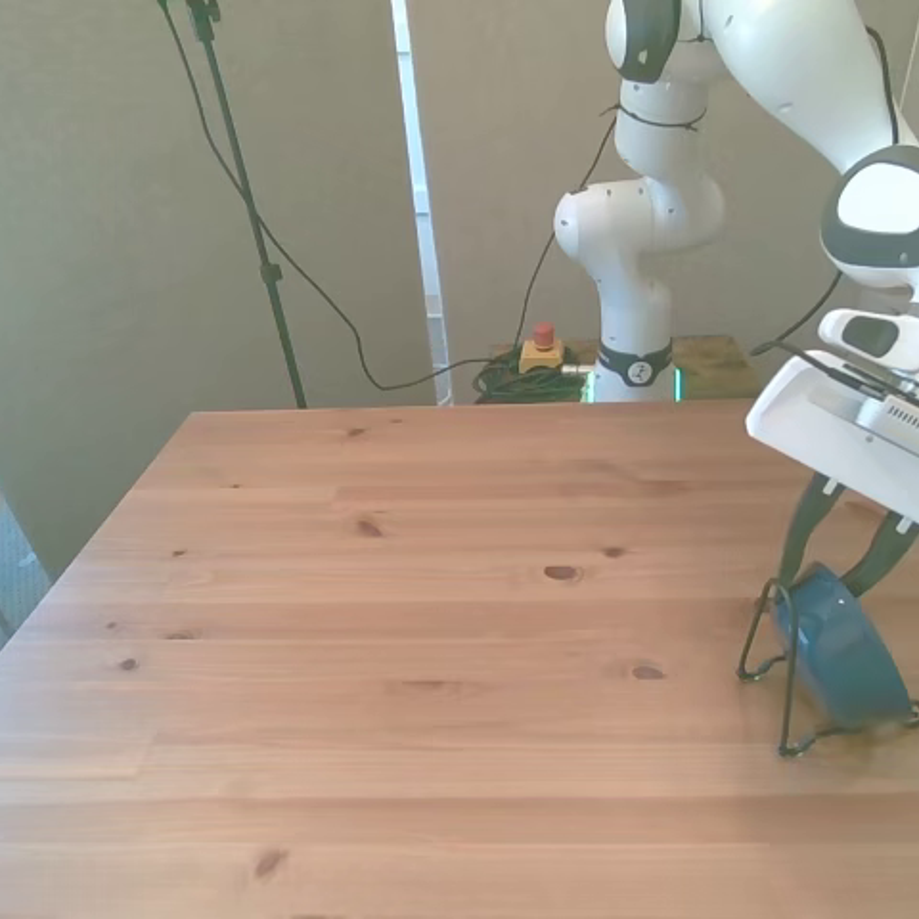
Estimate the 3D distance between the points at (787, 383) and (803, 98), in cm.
28.7
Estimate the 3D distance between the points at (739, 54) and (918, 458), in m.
0.38
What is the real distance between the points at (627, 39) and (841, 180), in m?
0.34
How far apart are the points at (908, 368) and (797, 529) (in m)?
0.13
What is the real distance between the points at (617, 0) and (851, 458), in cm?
54.0
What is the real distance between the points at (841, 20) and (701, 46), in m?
0.18
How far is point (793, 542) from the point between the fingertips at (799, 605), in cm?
5.1
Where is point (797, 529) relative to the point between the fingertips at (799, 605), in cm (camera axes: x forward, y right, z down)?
-1.7, -0.8, -5.7
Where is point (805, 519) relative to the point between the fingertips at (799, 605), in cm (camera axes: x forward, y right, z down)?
-2.0, -0.3, -6.4
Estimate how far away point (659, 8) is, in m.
0.72
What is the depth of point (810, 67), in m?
0.61
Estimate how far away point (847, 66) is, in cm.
61.2
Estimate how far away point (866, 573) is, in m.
0.52
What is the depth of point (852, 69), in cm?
61.5
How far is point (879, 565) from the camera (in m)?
0.52
